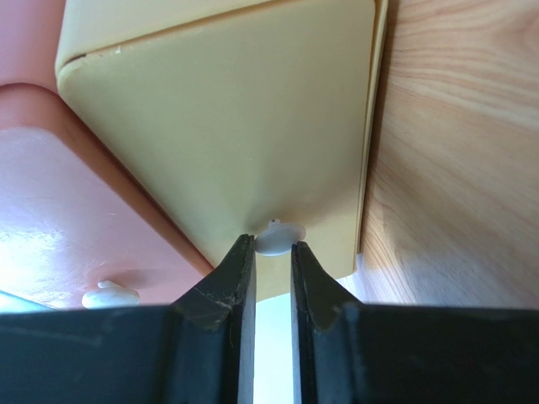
Hey, is the pink drawer at <0, 199> more than 4 cm away from the gripper's fingertips if you measure in a straight line? Answer yes or no. Answer: Yes
Hey, the place where the pink drawer at <0, 199> is: how would the yellow bottom drawer at <243, 129> have to move to get there, in the camera's left/right, up/down and forward/back? Answer in cm. Answer: Left by 6.1 cm / down by 1.9 cm / back by 0.7 cm
